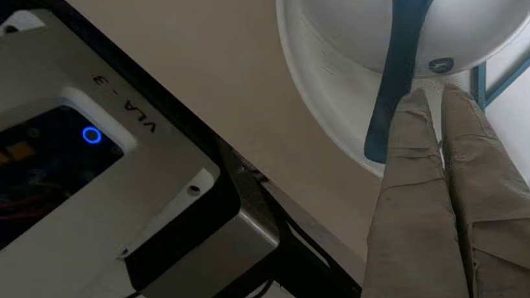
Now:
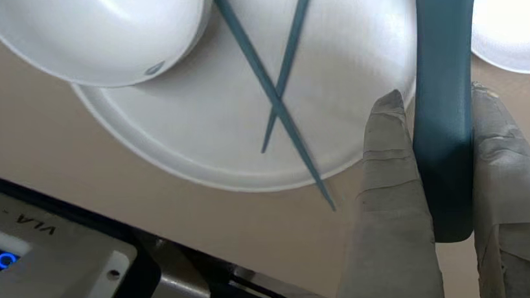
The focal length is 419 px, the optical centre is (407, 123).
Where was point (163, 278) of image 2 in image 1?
[241, 212]
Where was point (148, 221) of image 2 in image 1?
[273, 171]
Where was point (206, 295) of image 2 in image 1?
[275, 242]
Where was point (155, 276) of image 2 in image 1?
[235, 208]
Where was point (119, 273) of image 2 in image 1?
[199, 190]
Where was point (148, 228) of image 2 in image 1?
[270, 177]
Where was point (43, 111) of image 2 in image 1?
[219, 22]
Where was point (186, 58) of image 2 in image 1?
hidden
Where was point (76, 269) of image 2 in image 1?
[172, 181]
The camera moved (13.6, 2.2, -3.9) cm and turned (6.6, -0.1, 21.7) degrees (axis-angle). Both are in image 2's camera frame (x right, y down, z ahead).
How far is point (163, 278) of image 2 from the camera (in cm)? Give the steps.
In image 1: (241, 212)
Lens distortion: small
With the camera's turn undone = (241, 212) rotated by (-6.6, 0.1, -21.7) degrees = (291, 321)
Parallax in x = 291 − 163 = 128 px
Pixels from centre = 291 − 407 = -116 px
Depth = (focal length × move right − pixels from centre × move ahead) ÷ parallax = (419 × 13.6 − (-116) × (-3.9)) ÷ 128 = (5698.4 − 452.4) ÷ 128 = 5246 ÷ 128 = 41.0 cm
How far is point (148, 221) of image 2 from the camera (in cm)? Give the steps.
In image 1: (273, 171)
Lens distortion: small
With the camera's turn undone = (273, 171) rotated by (-6.6, 0.1, -21.7) degrees = (307, 267)
Parallax in x = 307 − 148 = 159 px
Pixels from centre = 307 − 407 = -100 px
Depth = (focal length × move right − pixels from centre × move ahead) ÷ parallax = (419 × 13.6 − (-100) × (-3.9)) ÷ 159 = (5698.4 − 390) ÷ 159 = 5308.4 ÷ 159 = 33.4 cm
